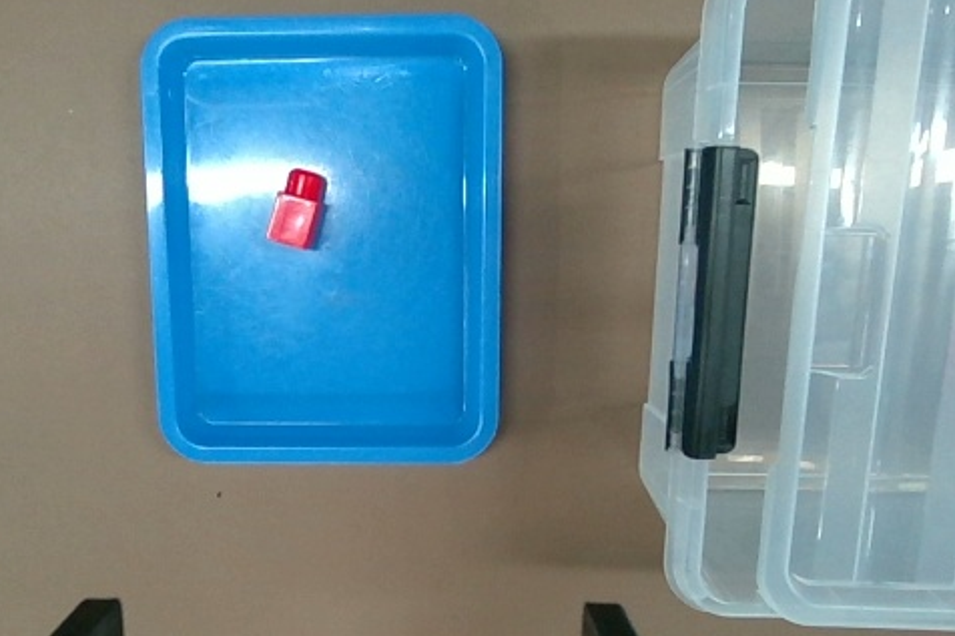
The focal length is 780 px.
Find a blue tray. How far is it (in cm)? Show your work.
Position in the image: (348, 348)
Edges: (322, 19), (322, 460)
Size in the image = 460 - 19 = 441 px
Real size ≈ 33.0 cm
Distance = focal length · real size / size in the image = 780 · 33.0 / 441 = 58.4 cm
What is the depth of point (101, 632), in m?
0.14
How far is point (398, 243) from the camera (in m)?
0.61
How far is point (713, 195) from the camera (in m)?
0.43
